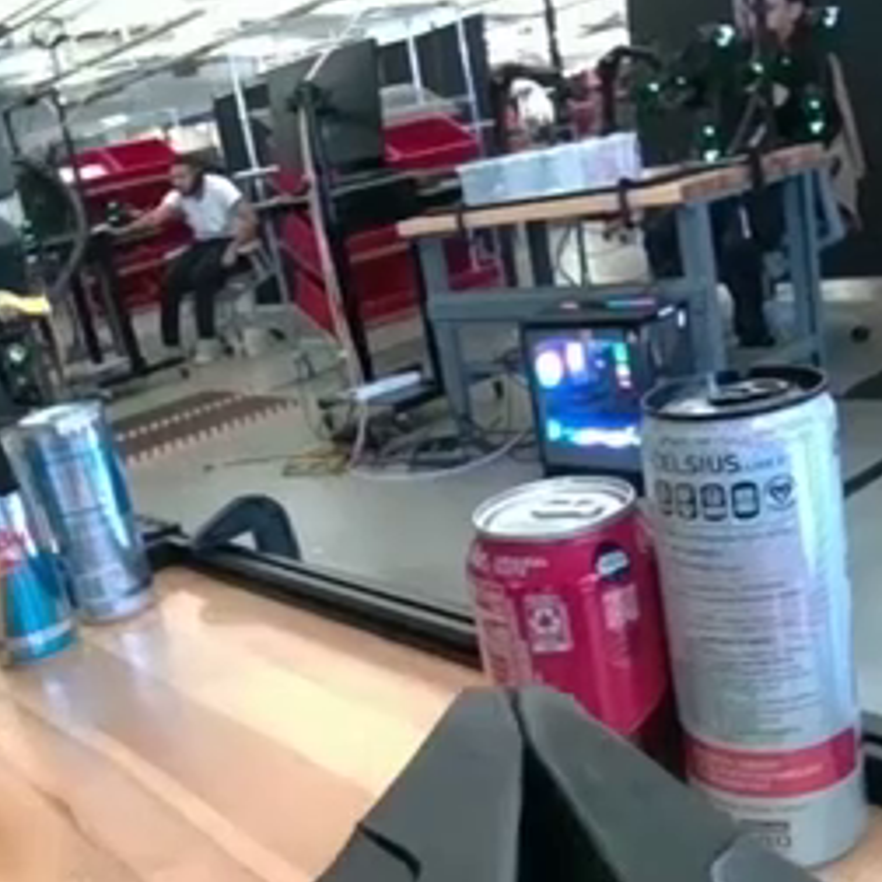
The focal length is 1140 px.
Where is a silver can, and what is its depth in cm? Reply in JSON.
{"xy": [61, 446], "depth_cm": 69.9}
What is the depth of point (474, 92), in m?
4.951
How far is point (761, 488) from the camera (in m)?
0.316
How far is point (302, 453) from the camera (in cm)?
466.6
